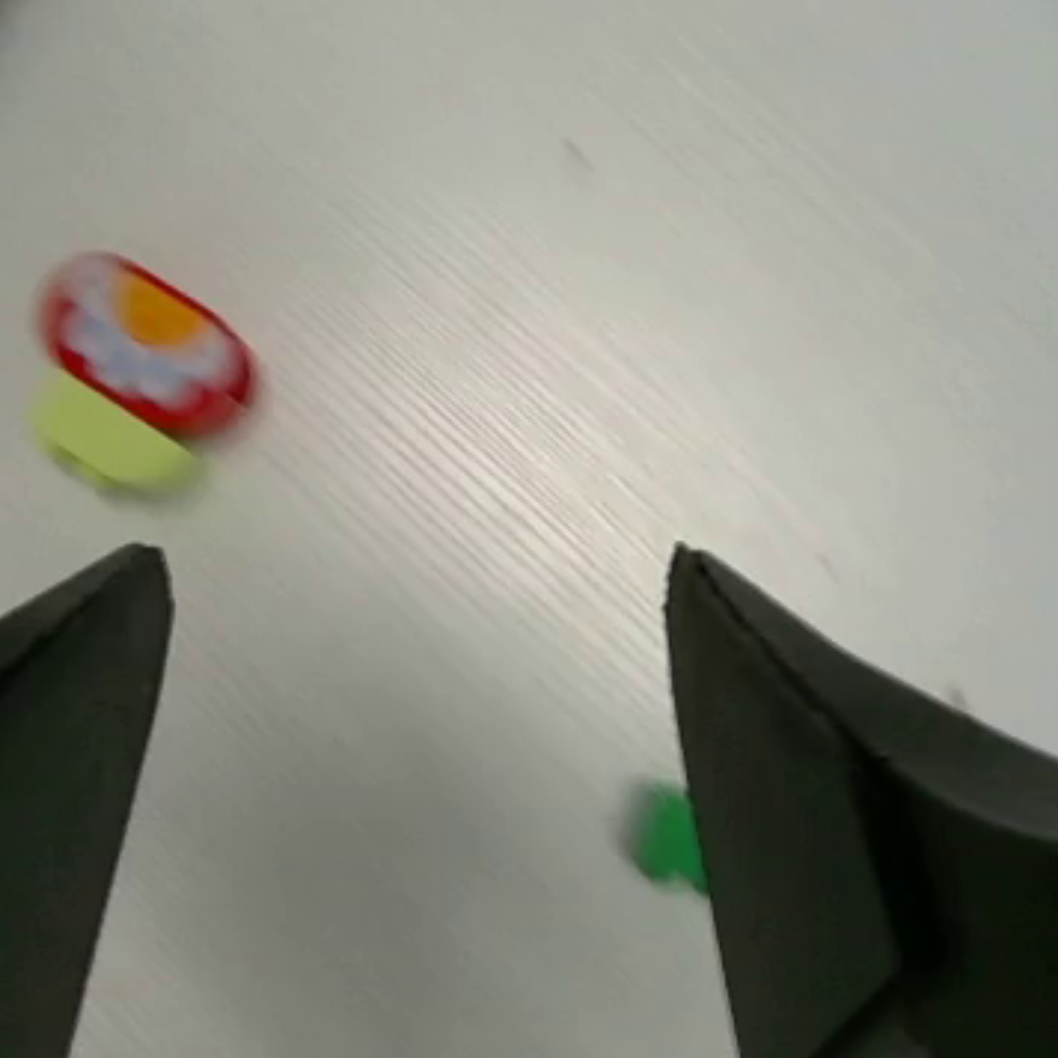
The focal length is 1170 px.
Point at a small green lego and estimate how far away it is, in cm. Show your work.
Position in the image: (667, 836)
Edge pixels: (668, 786), (668, 884)
Size in the image = 884 - 786 = 98 px
True size ~ 2.8 cm
Distance from the camera = focal length * true size / size in the image = 1170 * 2.8 / 98 = 33.4 cm
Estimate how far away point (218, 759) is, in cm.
35.9
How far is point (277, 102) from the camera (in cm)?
39.2
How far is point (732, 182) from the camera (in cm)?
38.0
